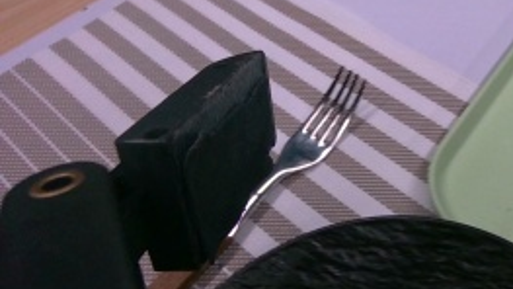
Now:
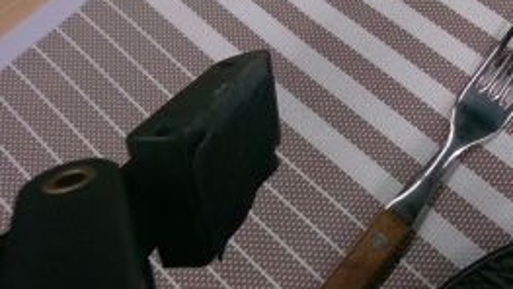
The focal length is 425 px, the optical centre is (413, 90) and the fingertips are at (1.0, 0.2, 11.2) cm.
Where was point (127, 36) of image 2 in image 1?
[29, 103]
